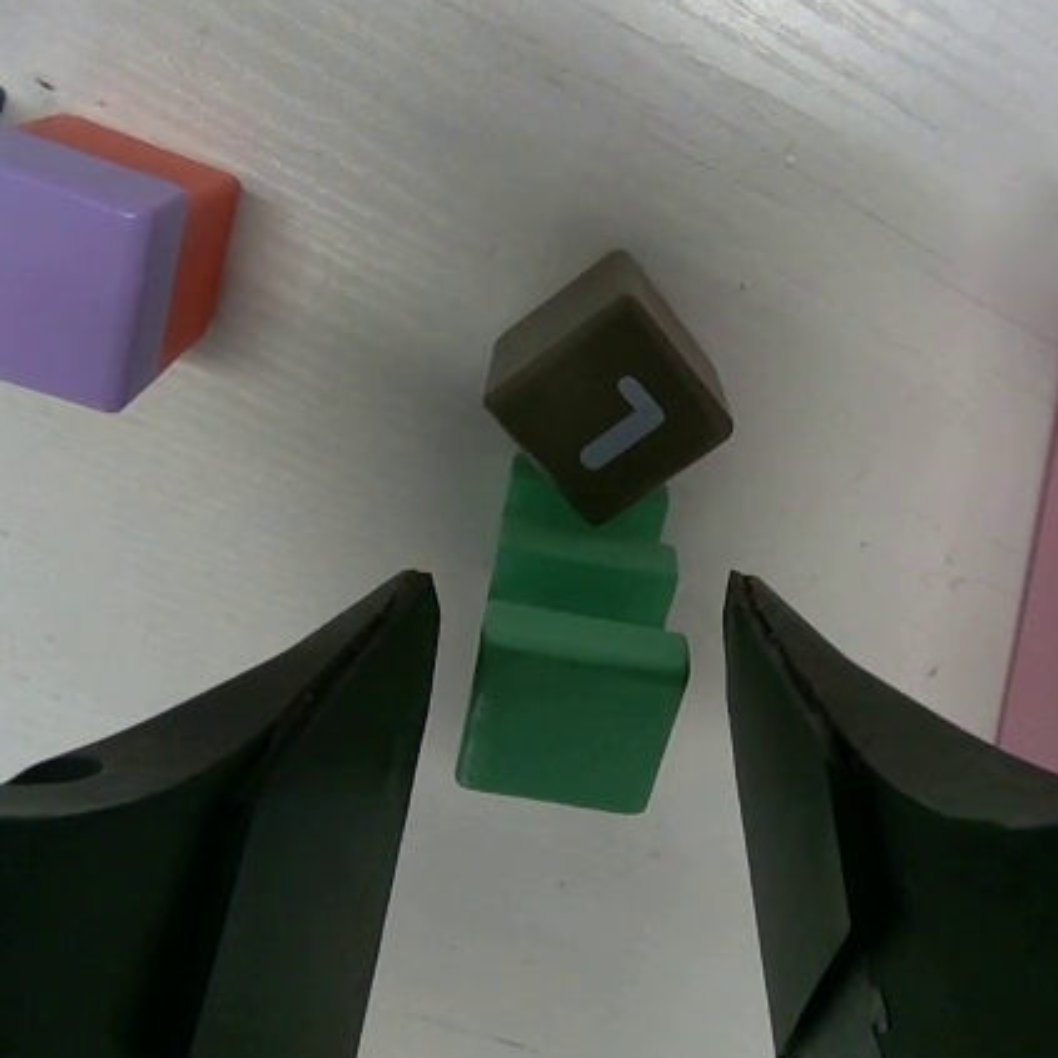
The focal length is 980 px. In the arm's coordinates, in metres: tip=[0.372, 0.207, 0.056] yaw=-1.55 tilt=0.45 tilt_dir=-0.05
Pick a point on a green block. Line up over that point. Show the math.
Green block: at (579, 696)
Going straight down, the gripper lands at: (579, 596)
Offset right in the picture: about 0.000 m
Offset up in the picture: about -0.008 m
Picture right, in the arm's axes = (cos(yaw), sin(yaw)) = (cos(-1.55), sin(-1.55)) = (0.021, -1.000)
Picture up, in the arm's axes = (-sin(yaw), cos(yaw)) = (1.000, 0.021)
Move = offset right * picture right + offset up * picture up = 0.000 * (0.021, -1.000) + (-0.008) * (1.000, 0.021) = (-0.008, 0.000) m
New position = tip + move = (0.372, 0.207) + (-0.008, 0.000) = (0.364, 0.207) m
Distance to move = sqrt((-0.008)^2 + 0.000^2) = 0.008 m
Lined up to begin with (within 0.02 m)? 0.008 < 0.02, so yes
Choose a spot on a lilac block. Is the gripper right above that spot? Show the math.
Lilac block: at (38, 248)
Going straight down, the gripper lands at: (579, 596)
Offset right in the picture: about -0.068 m
Offset up in the picture: about 0.053 m
Picture right, in the arm's axes = (cos(yaw), sin(yaw)) = (cos(-1.55), sin(-1.55)) = (0.021, -1.000)
Picture up, in the arm's axes = (-sin(yaw), cos(yaw)) = (1.000, 0.021)
Move = offset right * picture right + offset up * picture up = -0.068 * (0.021, -1.000) + 0.053 * (1.000, 0.021) = (0.052, 0.069) m
New position = tip + move = (0.372, 0.207) + (0.052, 0.069) = (0.424, 0.276) m
Distance to move = sqrt(0.052^2 + 0.069^2) = 0.086 m
Lined up (within 0.02 m)? 0.086 >= 0.02, so no
